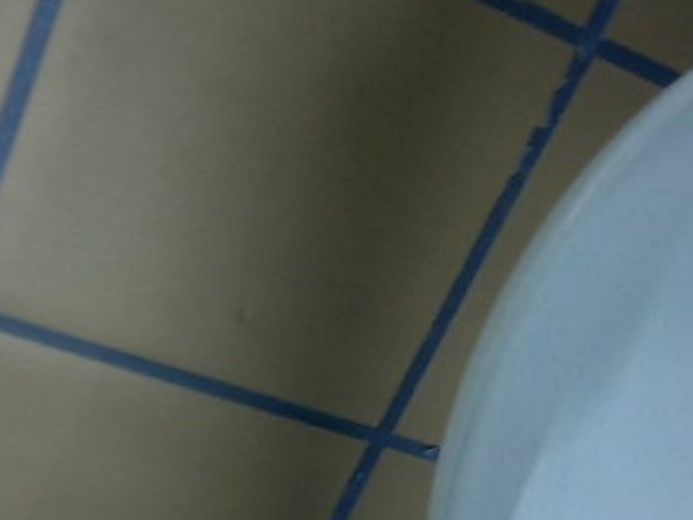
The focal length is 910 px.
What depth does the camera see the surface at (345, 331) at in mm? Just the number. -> 488
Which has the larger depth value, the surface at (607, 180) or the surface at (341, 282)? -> surface at (341, 282)
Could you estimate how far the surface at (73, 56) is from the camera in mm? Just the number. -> 413
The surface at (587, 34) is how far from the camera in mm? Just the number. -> 442
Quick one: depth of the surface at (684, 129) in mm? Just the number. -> 184
